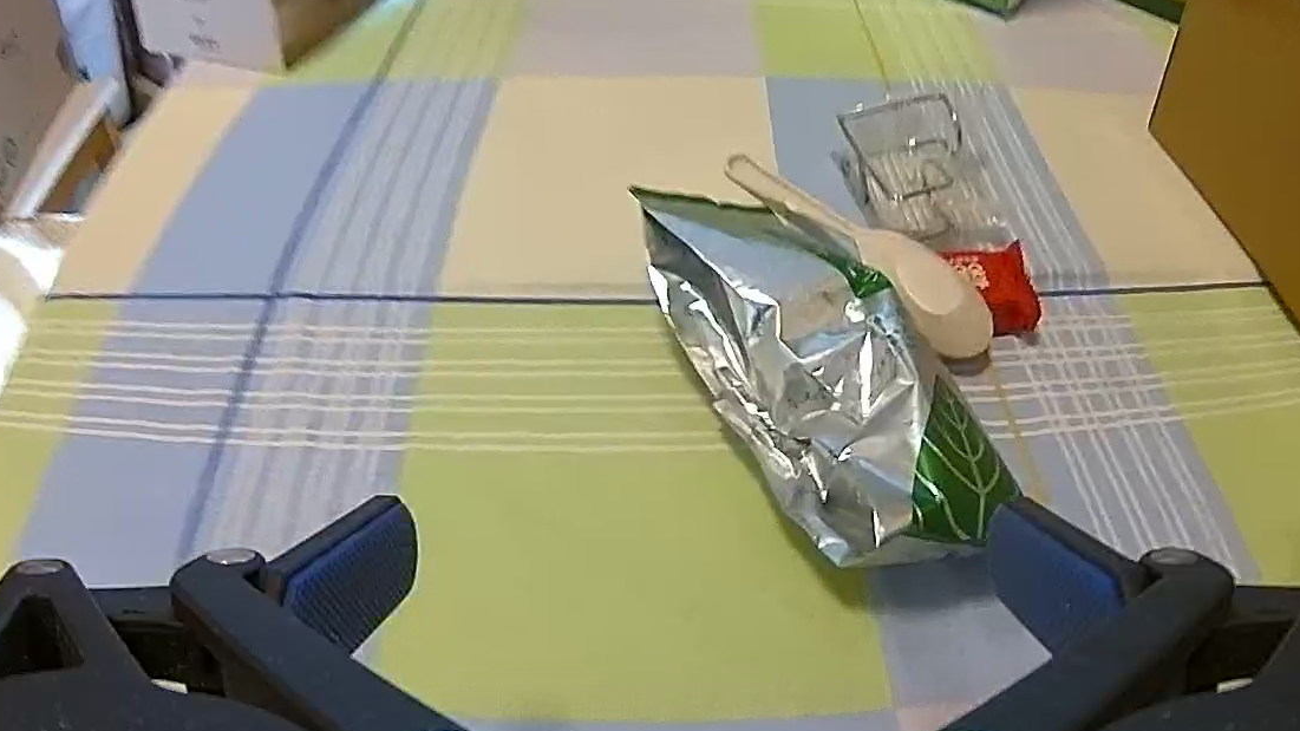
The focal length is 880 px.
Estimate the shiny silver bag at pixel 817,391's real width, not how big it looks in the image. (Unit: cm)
7.0 cm.
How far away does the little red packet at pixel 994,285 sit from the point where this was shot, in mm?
338 mm.
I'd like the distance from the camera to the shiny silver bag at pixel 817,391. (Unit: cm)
27.3 cm.
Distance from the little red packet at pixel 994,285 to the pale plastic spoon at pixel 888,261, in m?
0.046 m.
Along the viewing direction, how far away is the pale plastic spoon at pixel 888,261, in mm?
334 mm.
